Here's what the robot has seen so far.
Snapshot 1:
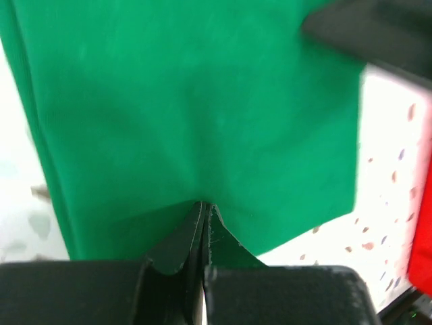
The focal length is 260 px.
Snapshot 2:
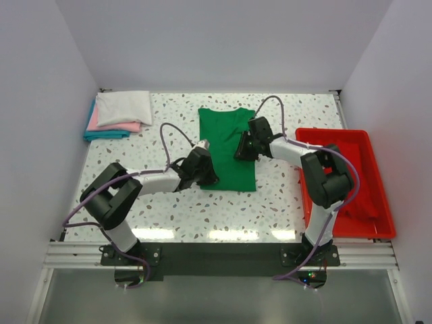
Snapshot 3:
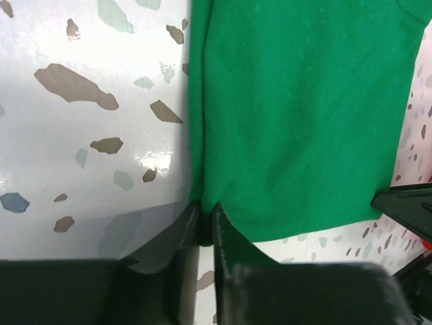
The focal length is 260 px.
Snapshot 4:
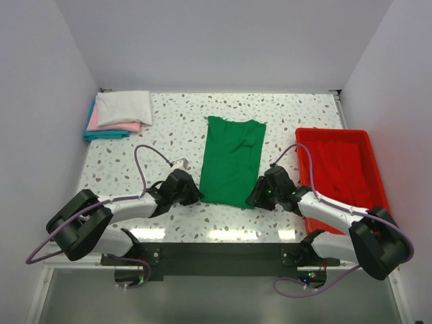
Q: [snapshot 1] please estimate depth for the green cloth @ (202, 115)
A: The depth is 144 millimeters.
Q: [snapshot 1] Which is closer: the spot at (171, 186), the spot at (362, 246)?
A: The nearer one is the spot at (171, 186).
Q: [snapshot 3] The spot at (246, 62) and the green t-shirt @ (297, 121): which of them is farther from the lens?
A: Probably the green t-shirt @ (297, 121).
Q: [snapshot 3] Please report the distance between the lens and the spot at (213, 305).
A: Roughly 178 millimeters from the viewpoint.
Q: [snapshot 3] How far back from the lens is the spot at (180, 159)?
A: The depth is 140 millimeters.
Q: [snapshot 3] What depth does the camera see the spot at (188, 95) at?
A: Close to 133 millimeters.
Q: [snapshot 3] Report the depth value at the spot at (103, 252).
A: Maybe 128 millimeters.
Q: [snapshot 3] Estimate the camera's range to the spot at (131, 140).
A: Its depth is about 123 millimeters.
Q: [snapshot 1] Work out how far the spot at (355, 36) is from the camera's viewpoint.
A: The camera is 128 millimeters from the spot at (355, 36).
